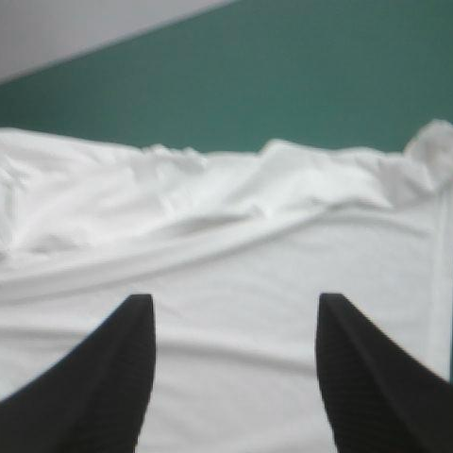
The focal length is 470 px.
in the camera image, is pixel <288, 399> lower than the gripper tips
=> Yes.
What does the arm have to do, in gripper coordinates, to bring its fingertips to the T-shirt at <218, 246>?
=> 1.4 centimetres left / 13.3 centimetres down / 31.7 centimetres forward.
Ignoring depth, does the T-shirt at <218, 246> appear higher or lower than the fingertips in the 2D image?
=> Higher.
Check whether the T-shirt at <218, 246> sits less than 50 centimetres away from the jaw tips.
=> Yes.
